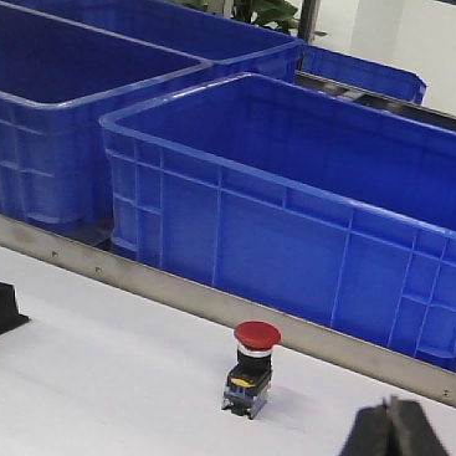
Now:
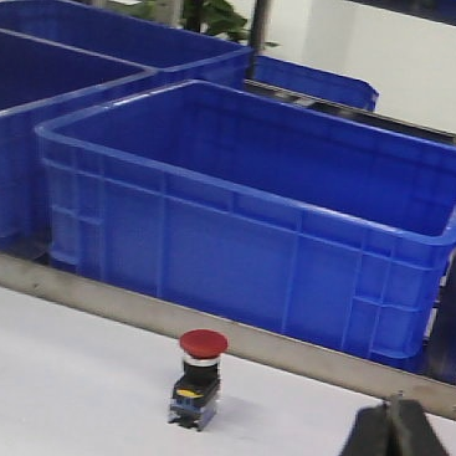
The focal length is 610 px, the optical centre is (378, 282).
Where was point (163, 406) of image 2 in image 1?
[217, 393]
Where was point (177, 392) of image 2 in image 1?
[231, 380]
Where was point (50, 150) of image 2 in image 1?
[112, 141]
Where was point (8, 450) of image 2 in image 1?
[71, 430]
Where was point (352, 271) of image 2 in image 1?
[402, 270]
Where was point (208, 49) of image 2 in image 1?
[260, 40]
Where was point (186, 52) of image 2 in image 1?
[240, 44]
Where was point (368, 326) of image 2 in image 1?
[415, 324]
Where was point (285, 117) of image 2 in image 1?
[335, 111]
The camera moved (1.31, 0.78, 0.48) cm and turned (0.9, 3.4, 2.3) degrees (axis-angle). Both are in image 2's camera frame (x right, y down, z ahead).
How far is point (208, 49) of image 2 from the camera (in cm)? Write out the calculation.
Match in image 1: (260, 40)
Lens distortion: small
Corrected for the turn = (260, 40) rotated by (-0.9, -3.4, -2.3) degrees = (213, 53)
Shift in x = 213 - 208 = 5 px, too small to triangulate
Depth ~ 116.9 cm
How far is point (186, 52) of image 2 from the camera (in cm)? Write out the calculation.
Match in image 1: (240, 44)
Lens distortion: small
Corrected for the turn = (240, 44) rotated by (-0.9, -3.4, -2.3) degrees = (193, 58)
Shift in x = 193 - 186 = 7 px, too small to triangulate
Depth ~ 118.0 cm
